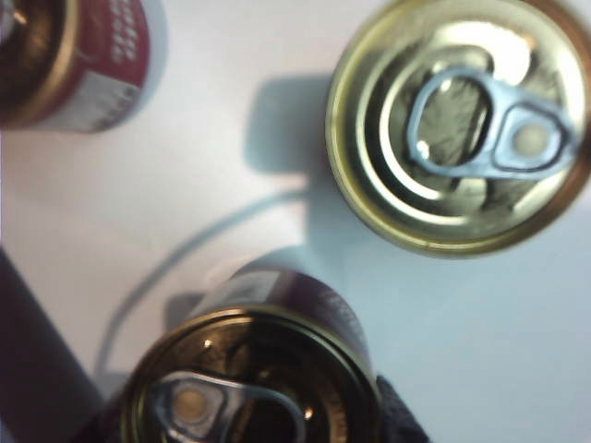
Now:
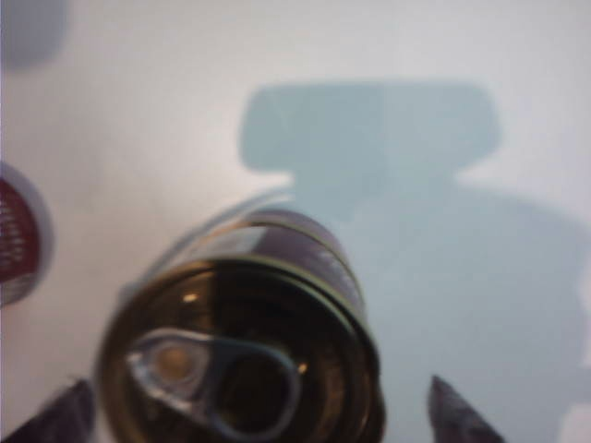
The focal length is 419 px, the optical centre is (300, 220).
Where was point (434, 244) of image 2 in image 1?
out of view
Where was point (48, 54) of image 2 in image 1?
out of view
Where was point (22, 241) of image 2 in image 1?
[135, 36]
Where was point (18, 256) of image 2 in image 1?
[129, 51]
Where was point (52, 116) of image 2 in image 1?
out of view
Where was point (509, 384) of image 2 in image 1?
out of view
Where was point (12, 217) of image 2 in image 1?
[129, 2]
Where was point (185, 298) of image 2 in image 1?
moved
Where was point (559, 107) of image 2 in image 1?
out of view
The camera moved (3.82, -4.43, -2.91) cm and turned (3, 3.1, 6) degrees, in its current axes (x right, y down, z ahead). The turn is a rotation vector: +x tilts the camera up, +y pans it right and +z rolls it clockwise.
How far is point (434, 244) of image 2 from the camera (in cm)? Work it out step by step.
Same point in image 1: out of view, so can't triangulate
Depth ≈ 14.6 cm
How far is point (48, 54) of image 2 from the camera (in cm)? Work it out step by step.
Same point in image 1: out of view, so can't triangulate
Depth ≈ 14.0 cm
